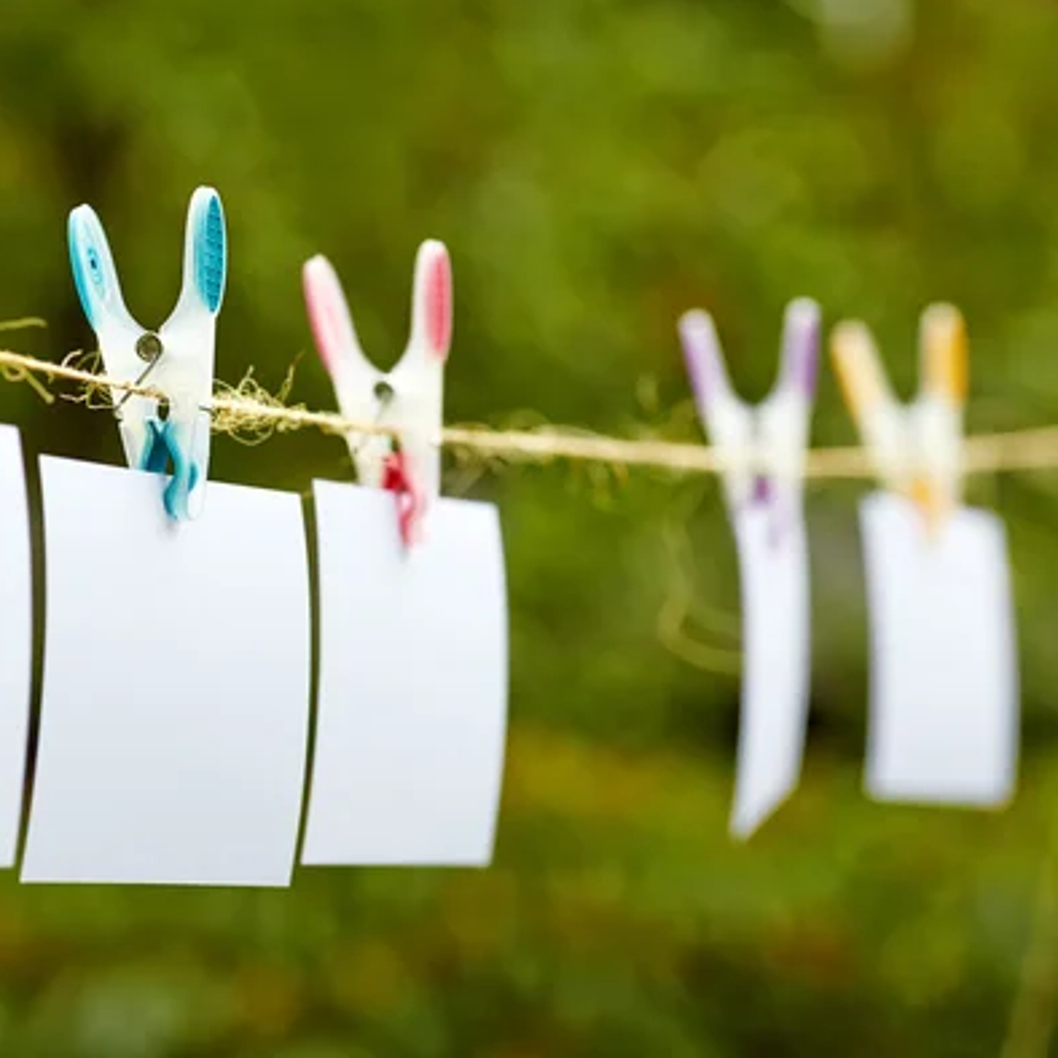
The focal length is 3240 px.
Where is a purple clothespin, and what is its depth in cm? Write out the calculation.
Pixel: (763, 425)
Edge pixels: (704, 312), (774, 530)
Apparent span = √((774 − 704)² + (530 − 312)²) = 229 px
True span ≈ 6.4 cm
Depth = focal length × true span ÷ apparent span = 3240 × 6.4 ÷ 229 = 90.6 cm
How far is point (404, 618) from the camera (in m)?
0.761
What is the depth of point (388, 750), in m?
0.756
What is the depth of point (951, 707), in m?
0.994
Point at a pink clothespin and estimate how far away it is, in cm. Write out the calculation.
Pixel: (390, 388)
Edge pixels: (412, 543), (422, 243)
Apparent span = √((422 − 412)² + (543 − 243)²) = 300 px
True span ≈ 7.2 cm
Depth = focal length × true span ÷ apparent span = 3240 × 7.2 ÷ 300 = 77.8 cm
